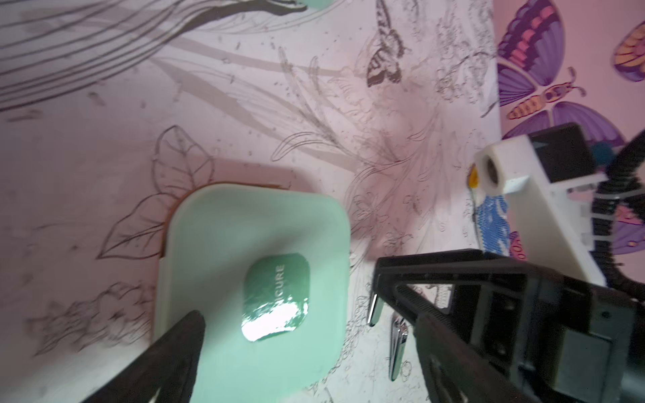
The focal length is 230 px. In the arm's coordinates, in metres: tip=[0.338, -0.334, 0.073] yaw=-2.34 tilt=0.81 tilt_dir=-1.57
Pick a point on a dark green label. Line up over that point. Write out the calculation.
Dark green label: at (275, 296)
Going straight down, the gripper lands at: (275, 302)
Error right in the image: about 0.000 m
Error up in the image: about 0.003 m
Image right, in the arm's axes = (cos(yaw), sin(yaw)) = (cos(-2.34), sin(-2.34)) = (-0.696, -0.718)
Image up, in the arm's axes = (-sin(yaw), cos(yaw)) = (0.718, -0.696)
Move = error right * image right + error up * image up = 0.000 * (-0.696, -0.718) + 0.003 * (0.718, -0.696) = (0.002, -0.002) m
Target = tip + move = (0.338, -0.334) + (0.002, -0.002) = (0.340, -0.336) m
Length of the move = sqrt(0.002^2 + (-0.002)^2) = 0.003 m
Lined up before the move (within 0.02 m)? 0.003 < 0.02, so yes
